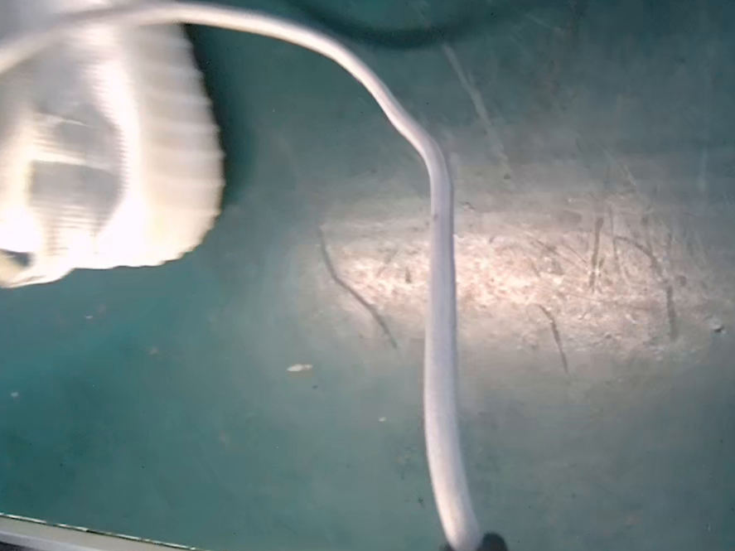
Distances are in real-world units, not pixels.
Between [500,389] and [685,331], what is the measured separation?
7.4 centimetres

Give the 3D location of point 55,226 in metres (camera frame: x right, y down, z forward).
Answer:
(-0.090, -0.014, 0.185)

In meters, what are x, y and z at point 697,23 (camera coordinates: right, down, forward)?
(0.093, -0.066, 0.141)

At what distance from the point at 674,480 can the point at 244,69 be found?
219 mm

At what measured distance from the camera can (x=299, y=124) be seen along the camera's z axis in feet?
0.684

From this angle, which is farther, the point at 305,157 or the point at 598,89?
the point at 305,157

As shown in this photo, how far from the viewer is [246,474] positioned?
31.0 centimetres

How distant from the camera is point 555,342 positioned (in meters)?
0.202

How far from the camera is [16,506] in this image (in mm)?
420

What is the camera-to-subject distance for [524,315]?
203 millimetres

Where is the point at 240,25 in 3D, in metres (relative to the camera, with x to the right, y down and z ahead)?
(-0.042, -0.082, 0.201)

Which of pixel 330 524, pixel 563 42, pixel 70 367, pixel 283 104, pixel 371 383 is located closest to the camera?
pixel 563 42

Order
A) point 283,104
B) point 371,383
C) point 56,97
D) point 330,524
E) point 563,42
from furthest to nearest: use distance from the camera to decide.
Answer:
point 330,524, point 371,383, point 283,104, point 56,97, point 563,42

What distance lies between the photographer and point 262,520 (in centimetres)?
32.3

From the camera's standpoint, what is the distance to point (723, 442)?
0.624 ft

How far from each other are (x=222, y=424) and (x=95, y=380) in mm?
75

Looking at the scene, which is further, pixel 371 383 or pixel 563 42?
pixel 371 383

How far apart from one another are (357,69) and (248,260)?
3.68 inches

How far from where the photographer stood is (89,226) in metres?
0.193

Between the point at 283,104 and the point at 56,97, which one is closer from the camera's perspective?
the point at 56,97

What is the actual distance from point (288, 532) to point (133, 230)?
0.185 metres

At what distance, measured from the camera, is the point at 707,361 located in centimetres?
18.0
